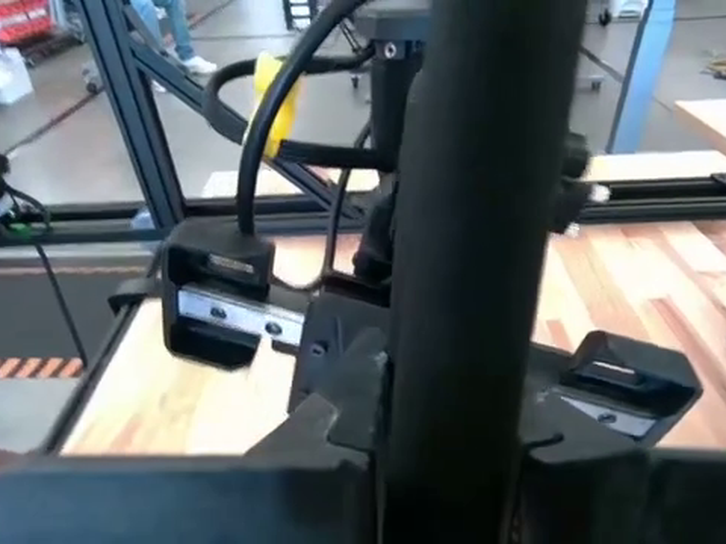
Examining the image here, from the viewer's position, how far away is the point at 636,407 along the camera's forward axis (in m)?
0.157

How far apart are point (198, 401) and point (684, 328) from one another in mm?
428

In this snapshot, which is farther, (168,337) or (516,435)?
(168,337)

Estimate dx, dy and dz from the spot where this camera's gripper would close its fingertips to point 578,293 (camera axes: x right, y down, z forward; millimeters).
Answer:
(202, 3, 372)

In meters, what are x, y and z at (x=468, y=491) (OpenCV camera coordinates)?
(0.014, 0.029, 0.065)

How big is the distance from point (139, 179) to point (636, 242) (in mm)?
564

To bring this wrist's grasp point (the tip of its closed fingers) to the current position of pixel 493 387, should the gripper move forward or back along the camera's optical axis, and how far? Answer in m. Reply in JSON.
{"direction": "back", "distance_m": 0.049}

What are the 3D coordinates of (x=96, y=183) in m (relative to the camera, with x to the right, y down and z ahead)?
(-1.251, -0.415, 2.293)

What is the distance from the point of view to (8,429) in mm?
1203

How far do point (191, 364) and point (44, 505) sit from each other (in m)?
0.424

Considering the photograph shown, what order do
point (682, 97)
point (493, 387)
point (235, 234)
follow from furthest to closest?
1. point (682, 97)
2. point (235, 234)
3. point (493, 387)

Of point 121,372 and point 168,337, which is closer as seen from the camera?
point 168,337

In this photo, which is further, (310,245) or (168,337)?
(310,245)

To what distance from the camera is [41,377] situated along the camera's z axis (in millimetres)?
1332

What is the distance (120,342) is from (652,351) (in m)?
0.446

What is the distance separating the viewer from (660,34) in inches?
69.21

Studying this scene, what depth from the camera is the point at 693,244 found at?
0.535 meters

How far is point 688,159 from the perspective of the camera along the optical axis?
68.2cm

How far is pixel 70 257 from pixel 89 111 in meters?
2.998

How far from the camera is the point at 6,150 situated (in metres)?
2.636

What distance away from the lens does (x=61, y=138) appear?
9.041ft

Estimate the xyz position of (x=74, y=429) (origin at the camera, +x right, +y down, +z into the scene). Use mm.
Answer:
(-227, 125, 385)

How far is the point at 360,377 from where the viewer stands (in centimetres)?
7.9

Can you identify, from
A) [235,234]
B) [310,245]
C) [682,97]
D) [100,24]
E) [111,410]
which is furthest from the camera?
[682,97]

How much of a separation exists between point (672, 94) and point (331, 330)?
3.256 metres

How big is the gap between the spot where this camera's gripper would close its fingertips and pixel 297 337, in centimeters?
6.1

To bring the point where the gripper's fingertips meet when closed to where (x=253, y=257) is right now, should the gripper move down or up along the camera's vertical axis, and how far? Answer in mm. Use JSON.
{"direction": "up", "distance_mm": 23}
